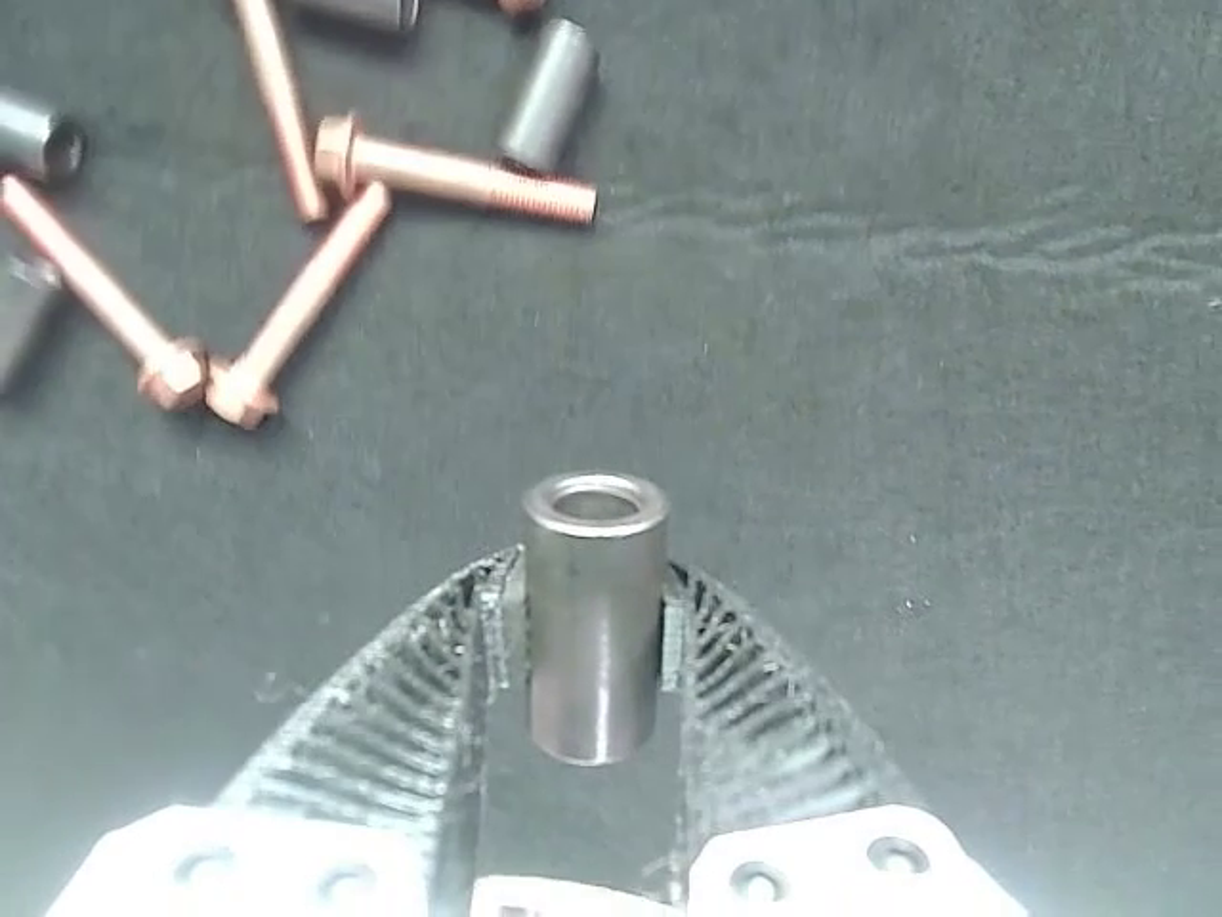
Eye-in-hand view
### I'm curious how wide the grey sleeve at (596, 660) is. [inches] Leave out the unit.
0.7

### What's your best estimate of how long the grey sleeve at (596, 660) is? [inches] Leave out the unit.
1.6

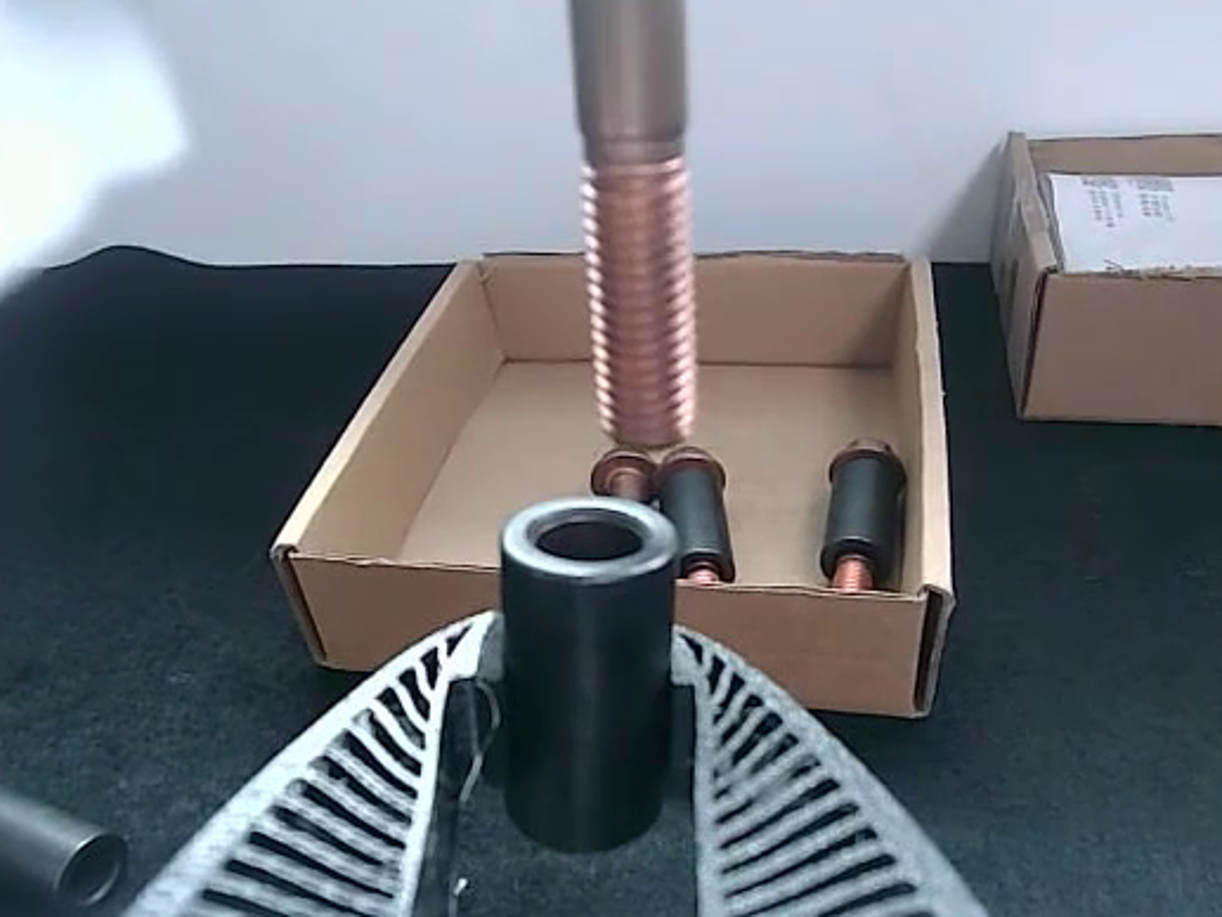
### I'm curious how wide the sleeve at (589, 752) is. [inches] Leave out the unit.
0.7

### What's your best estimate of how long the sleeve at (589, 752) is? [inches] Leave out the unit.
1.6

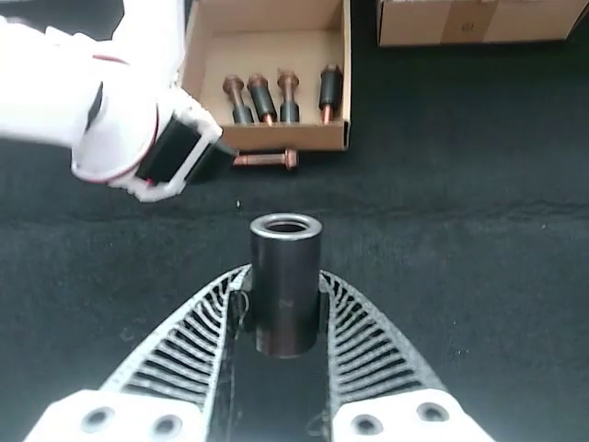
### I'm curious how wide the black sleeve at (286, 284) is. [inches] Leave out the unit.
0.7

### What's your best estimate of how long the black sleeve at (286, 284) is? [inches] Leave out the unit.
1.6

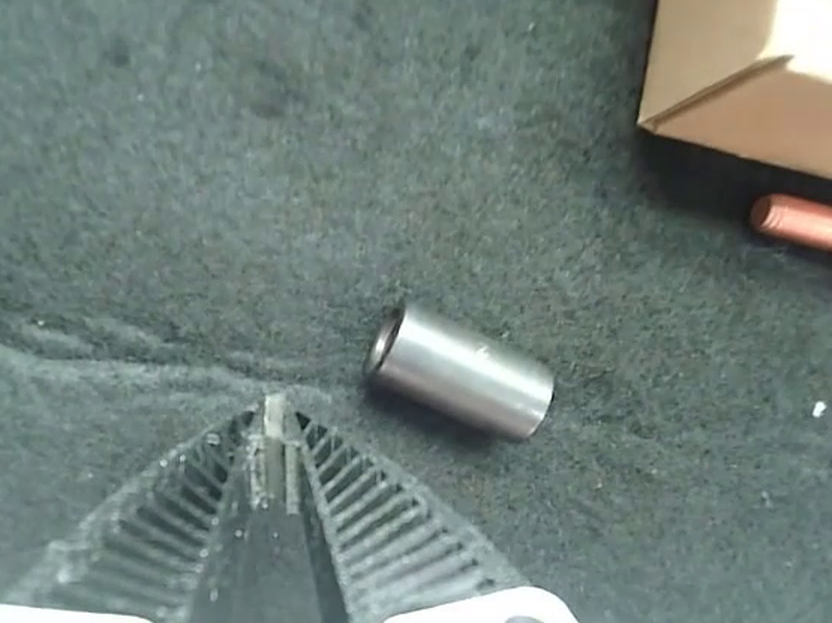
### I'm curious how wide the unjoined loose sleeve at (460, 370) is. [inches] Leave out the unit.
0.7

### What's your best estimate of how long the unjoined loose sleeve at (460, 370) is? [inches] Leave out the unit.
1.4

